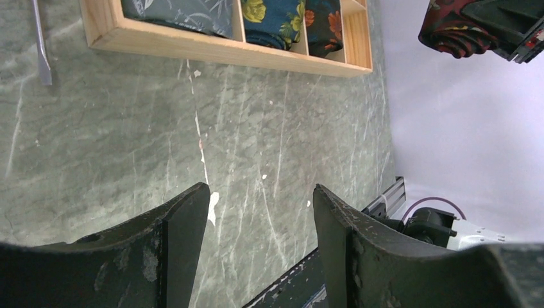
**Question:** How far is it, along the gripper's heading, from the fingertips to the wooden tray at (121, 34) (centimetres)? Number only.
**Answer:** 9.6

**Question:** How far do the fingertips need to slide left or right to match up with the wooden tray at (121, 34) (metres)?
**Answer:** 0.094 to the left

